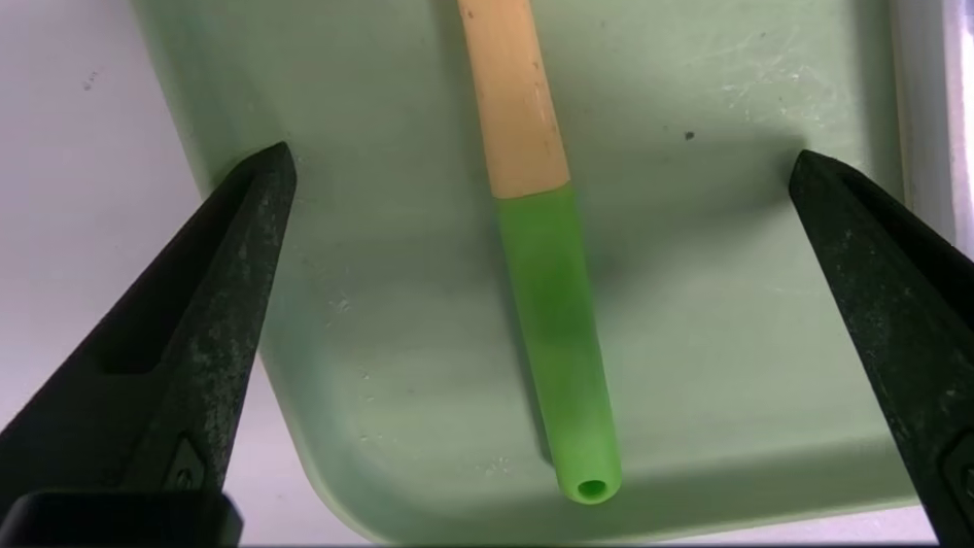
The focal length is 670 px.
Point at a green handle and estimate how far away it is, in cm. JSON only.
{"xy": [537, 217], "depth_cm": 11.7}
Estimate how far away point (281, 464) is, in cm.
15.6
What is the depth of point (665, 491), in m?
0.153
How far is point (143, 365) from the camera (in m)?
0.075
